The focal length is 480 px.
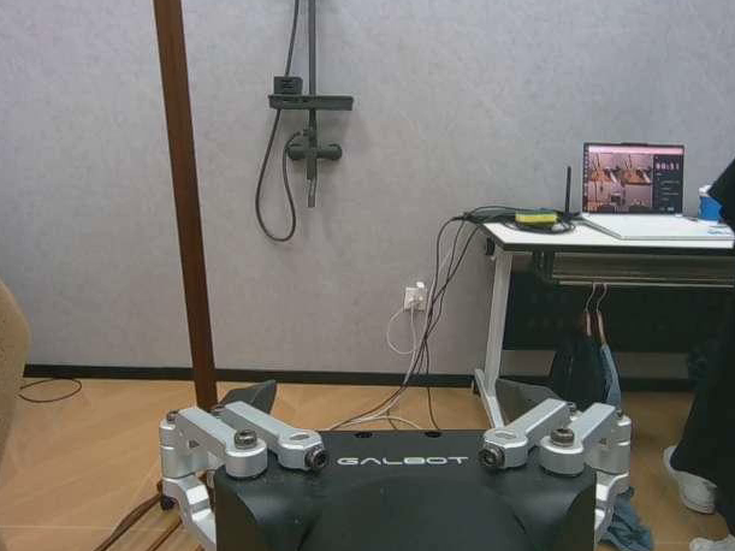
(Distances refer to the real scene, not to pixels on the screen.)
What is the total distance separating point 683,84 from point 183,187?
168.5cm

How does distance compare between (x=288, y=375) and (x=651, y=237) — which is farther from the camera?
(x=288, y=375)

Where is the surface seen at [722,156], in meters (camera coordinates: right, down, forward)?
(1.265, -0.423, 1.692)

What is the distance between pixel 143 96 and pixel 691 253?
1.804 meters

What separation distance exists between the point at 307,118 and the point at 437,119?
45.8 cm

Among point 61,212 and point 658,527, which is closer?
point 658,527

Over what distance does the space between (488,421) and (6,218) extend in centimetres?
198.9

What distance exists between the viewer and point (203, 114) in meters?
1.680

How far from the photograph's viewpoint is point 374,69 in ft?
5.368

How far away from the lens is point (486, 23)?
1591 millimetres

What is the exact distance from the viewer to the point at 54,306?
1.897 meters

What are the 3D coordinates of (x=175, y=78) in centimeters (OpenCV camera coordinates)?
(-37.2, -38.1, 91.3)

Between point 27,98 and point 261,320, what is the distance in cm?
116.3

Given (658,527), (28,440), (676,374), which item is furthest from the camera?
(676,374)

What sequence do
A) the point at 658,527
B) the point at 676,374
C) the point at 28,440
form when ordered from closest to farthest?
the point at 658,527 < the point at 28,440 < the point at 676,374

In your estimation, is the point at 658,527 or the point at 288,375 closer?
the point at 658,527

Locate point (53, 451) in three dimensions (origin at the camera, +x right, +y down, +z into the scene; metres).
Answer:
(-1.036, 0.582, 1.536)

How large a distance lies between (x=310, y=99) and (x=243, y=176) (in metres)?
0.390

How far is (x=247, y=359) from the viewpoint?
1.952 m

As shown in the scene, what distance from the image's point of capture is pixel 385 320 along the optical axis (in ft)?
6.241

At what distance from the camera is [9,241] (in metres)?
1.826

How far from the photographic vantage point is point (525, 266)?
1.617 m

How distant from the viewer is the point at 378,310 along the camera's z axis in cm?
189.0
